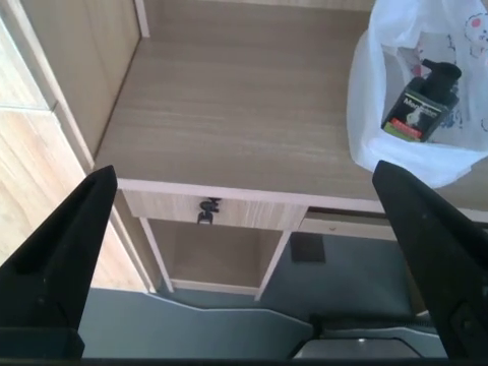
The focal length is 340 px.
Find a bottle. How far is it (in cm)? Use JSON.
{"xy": [426, 103], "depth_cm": 41.1}
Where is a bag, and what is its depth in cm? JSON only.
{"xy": [443, 31], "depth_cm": 53.4}
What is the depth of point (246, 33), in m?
0.636
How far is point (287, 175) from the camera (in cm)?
45.8
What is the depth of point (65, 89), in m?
0.376
